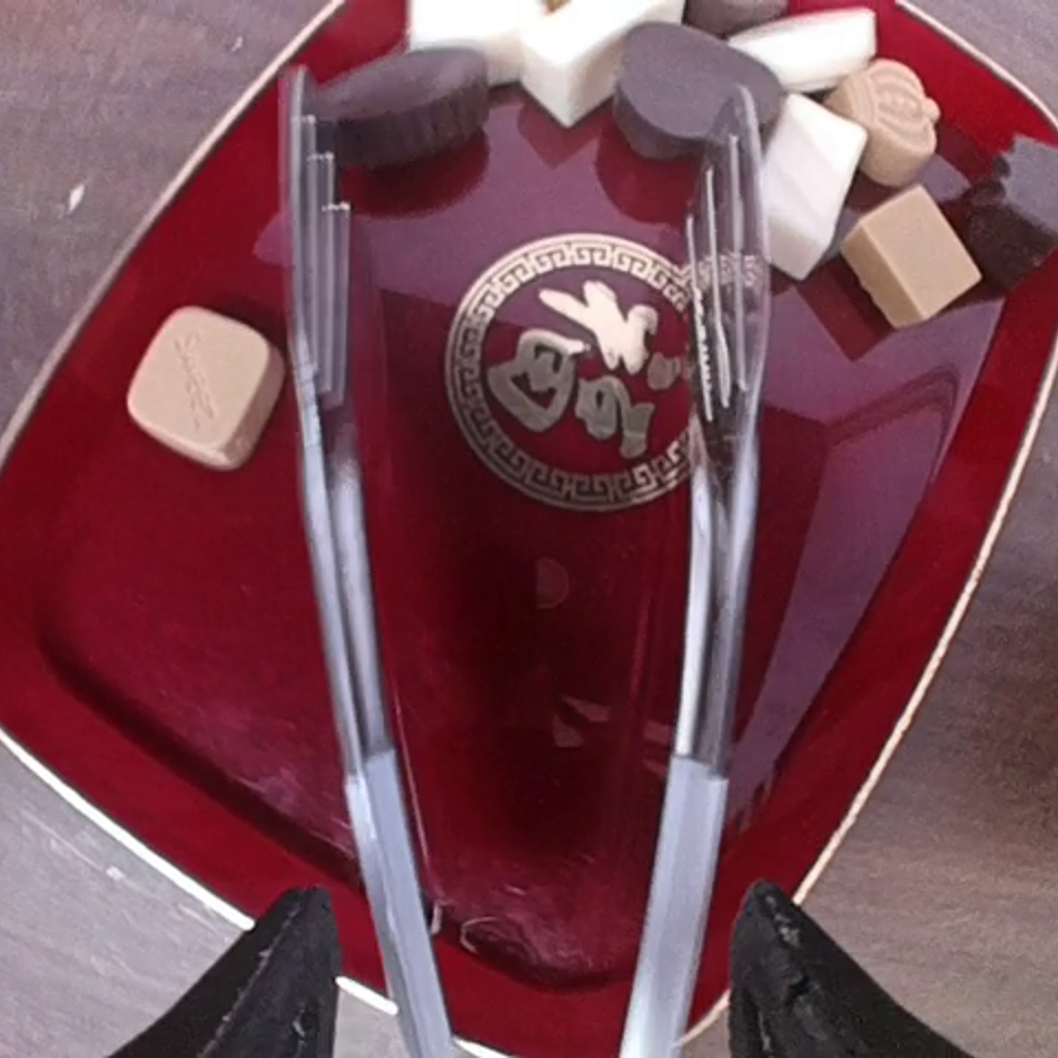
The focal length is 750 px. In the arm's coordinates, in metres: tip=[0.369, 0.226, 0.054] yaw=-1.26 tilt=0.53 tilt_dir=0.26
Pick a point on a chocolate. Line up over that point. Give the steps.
Chocolate: pixel (679, 71)
Where the gripper would land: (522, 838)
Error right in the picture ≈ 0.033 m
Error up in the picture ≈ 0.146 m
Picture right, in the arm's axes = (cos(yaw), sin(yaw)) = (cos(-1.26), sin(-1.26)) = (0.306, -0.952)
Picture up, in the arm's axes = (-sin(yaw), cos(yaw)) = (0.952, 0.306)
Move = error right × picture right + error up × picture up = 0.033 × (0.306, -0.952) + 0.146 × (0.952, 0.306) = (0.149, 0.013) m
Goal = tip + move = (0.369, 0.226) + (0.149, 0.013) = (0.518, 0.239) m
Length of the move = √(0.149² + 0.013²) = 0.150 m
Lined up before moving (within 0.02 m)? 0.150 ≥ 0.02, so no
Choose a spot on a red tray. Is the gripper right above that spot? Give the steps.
Red tray: pixel (133, 605)
Where the gripper would land: (522, 838)
Error right in the picture ≈ -0.076 m
Error up in the picture ≈ 0.044 m
Picture right, in the arm's axes = (cos(yaw), sin(yaw)) = (cos(-1.26), sin(-1.26)) = (0.306, -0.952)
Picture up, in the arm's axes = (-sin(yaw), cos(yaw)) = (0.952, 0.306)
Move = error right × picture right + error up × picture up = -0.076 × (0.306, -0.952) + 0.044 × (0.952, 0.306) = (0.019, 0.086) m
Goal = tip + move = (0.369, 0.226) + (0.019, 0.086) = (0.388, 0.312) m
Length of the move = √(0.019² + 0.086²) = 0.088 m
Lined up (within 0.02 m)? 0.088 ≥ 0.02, so no
